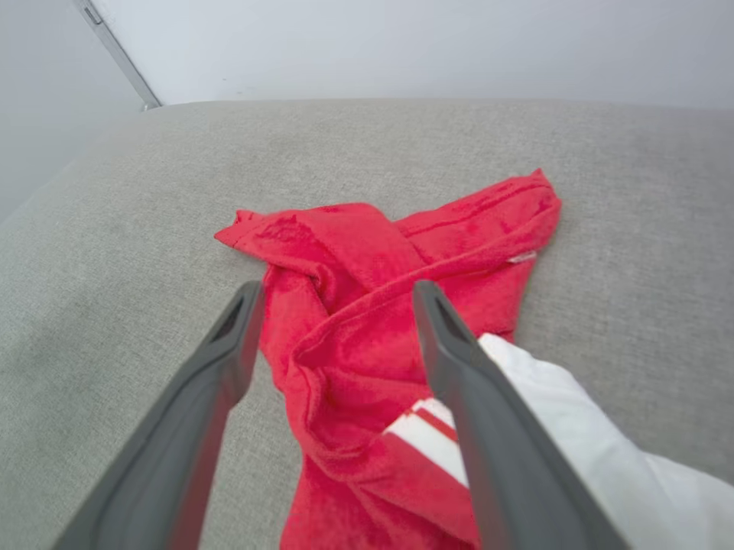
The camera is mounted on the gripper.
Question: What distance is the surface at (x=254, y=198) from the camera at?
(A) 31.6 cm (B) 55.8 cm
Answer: (A)

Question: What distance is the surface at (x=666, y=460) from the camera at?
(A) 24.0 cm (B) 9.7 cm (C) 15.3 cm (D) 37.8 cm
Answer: (C)

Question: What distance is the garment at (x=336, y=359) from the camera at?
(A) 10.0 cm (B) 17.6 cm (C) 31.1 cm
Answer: (B)

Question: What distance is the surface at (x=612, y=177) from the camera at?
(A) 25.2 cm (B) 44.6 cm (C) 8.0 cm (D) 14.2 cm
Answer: (A)

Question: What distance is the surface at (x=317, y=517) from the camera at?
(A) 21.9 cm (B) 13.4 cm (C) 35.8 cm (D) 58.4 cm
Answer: (B)

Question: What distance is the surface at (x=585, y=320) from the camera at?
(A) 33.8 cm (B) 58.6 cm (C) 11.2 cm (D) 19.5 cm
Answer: (D)

